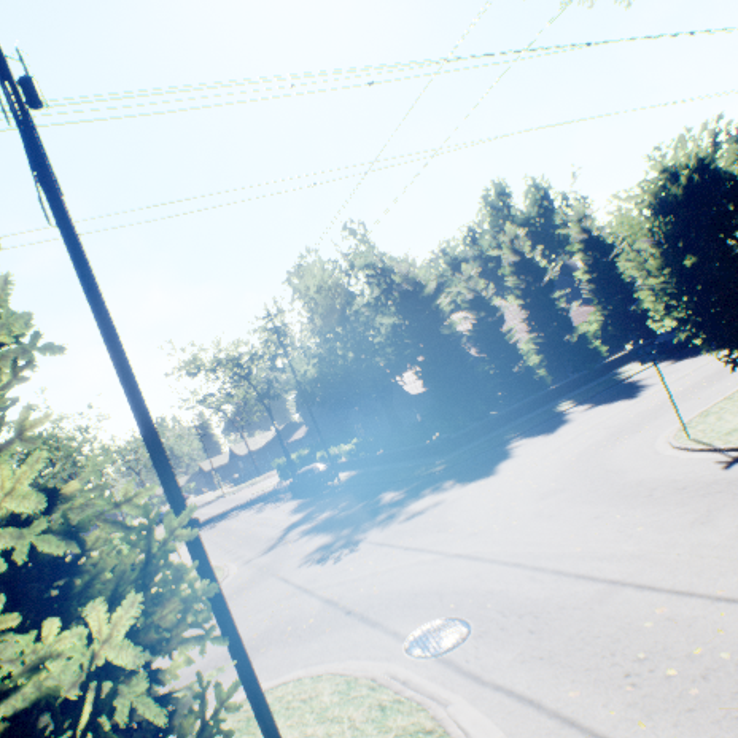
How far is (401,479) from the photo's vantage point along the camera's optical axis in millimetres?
23950

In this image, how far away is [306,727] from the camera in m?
6.75

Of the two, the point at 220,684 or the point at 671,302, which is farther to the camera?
the point at 671,302

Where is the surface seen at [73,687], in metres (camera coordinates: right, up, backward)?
(-1.68, -1.81, -2.63)

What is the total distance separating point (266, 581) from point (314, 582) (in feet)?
9.32

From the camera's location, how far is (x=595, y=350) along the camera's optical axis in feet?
108

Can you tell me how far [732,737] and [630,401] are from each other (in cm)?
1838

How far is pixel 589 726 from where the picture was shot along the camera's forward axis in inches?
206

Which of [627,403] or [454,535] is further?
[627,403]

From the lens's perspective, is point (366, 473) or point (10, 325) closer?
point (10, 325)

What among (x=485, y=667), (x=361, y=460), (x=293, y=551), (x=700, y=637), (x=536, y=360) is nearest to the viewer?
(x=700, y=637)

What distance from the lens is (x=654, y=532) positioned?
911 cm

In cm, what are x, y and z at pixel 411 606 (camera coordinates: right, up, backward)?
(78, -462, -967)

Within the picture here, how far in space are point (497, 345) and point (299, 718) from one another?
83.3 ft

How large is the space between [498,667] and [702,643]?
238cm

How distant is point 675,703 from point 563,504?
7171mm

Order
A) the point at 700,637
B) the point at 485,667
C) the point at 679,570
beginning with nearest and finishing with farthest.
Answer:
the point at 700,637 < the point at 485,667 < the point at 679,570

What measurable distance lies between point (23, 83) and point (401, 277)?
77.1ft

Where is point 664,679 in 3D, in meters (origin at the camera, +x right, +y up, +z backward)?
(3.11, -3.32, -5.53)

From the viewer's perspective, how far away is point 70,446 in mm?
66789

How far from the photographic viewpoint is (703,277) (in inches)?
424

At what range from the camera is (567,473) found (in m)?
14.7

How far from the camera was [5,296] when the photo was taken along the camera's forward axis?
12.9 feet
